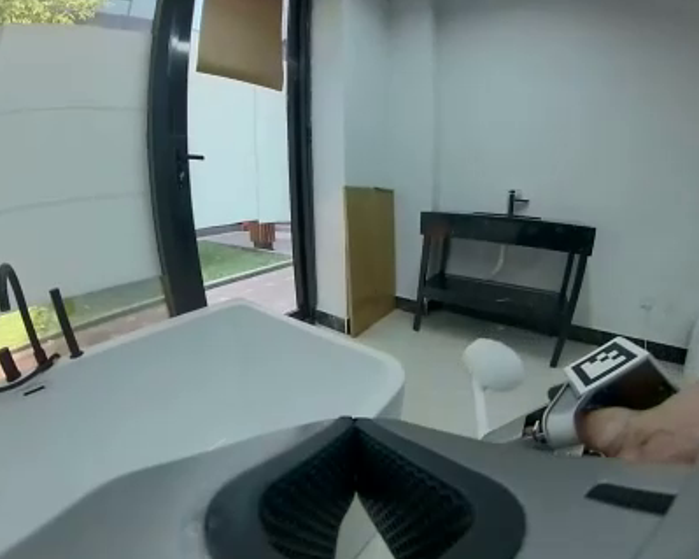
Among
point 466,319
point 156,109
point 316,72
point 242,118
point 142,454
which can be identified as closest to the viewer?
point 142,454

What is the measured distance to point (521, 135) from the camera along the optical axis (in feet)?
5.227

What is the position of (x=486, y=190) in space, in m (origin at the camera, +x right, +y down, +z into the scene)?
(1.057, -0.696, 1.860)

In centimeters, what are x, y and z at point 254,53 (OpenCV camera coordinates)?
(-57.6, -138.0, 127.2)

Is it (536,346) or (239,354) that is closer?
(239,354)

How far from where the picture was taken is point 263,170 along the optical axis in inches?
60.97

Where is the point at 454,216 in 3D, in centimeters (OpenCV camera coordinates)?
(66.0, -39.9, 157.5)

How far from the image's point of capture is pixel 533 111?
58.38 inches

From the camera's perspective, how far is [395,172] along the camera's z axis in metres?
2.064

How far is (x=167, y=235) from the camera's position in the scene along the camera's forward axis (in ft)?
3.764

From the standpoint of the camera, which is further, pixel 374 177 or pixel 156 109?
pixel 374 177

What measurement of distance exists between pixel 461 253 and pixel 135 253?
2217mm

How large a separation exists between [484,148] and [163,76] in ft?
6.909

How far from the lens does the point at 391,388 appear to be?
1.669ft

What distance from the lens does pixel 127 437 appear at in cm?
61.9

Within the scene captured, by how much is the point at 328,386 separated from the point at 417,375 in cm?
88.7

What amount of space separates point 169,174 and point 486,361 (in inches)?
57.31

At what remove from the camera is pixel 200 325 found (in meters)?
0.814

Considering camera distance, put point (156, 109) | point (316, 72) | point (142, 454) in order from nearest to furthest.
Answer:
point (142, 454) < point (156, 109) < point (316, 72)

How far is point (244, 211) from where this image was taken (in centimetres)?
150.6

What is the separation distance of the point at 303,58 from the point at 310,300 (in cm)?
178.2

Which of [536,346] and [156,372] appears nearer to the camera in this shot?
[156,372]

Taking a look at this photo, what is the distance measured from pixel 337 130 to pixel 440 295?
130.1cm
